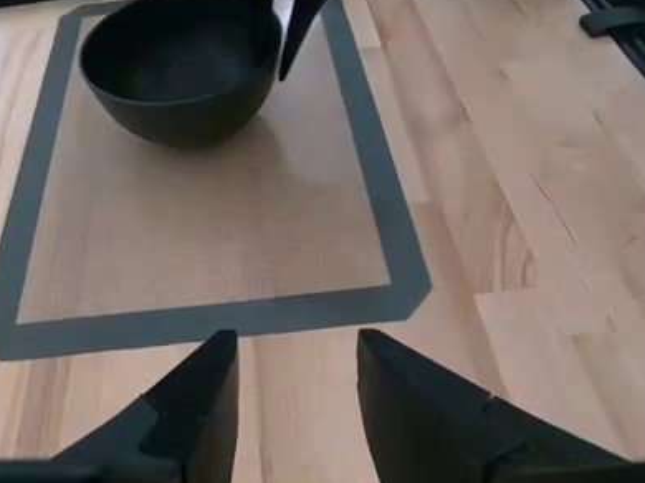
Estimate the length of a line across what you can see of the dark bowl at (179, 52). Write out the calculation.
Physical size ≈ 14.1 cm
Opposite edges: (81, 67), (275, 67)
Apparent size = 275 - 81 = 194 px
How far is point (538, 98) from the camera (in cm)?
42.9
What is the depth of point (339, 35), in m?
0.503
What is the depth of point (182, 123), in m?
0.361
